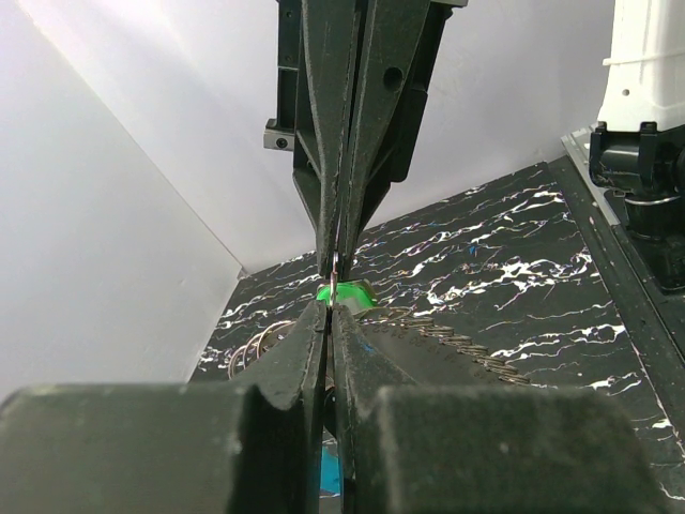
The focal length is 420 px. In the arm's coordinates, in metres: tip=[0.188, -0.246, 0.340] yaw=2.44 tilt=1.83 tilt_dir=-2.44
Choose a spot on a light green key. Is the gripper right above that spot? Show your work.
Light green key: at (345, 291)
Where the gripper would land: (329, 311)
Offset right in the image ≈ 0.006 m
Offset up in the image ≈ 0.009 m
Image right, in the arm's axes = (cos(yaw), sin(yaw)) = (cos(2.44), sin(2.44)) = (-0.764, 0.645)
Image up, in the arm's axes = (-sin(yaw), cos(yaw)) = (-0.645, -0.764)
Move = offset right × image right + offset up × image up = 0.006 × (-0.764, 0.645) + 0.009 × (-0.645, -0.764) = (-0.010, -0.003) m
Goal = tip + move = (0.188, -0.246) + (-0.010, -0.003) = (0.178, -0.249) m
Length of the move = √((-0.010)² + (-0.003)²) = 0.010 m
Lined up (within 0.02 m)? 0.010 < 0.02, so yes
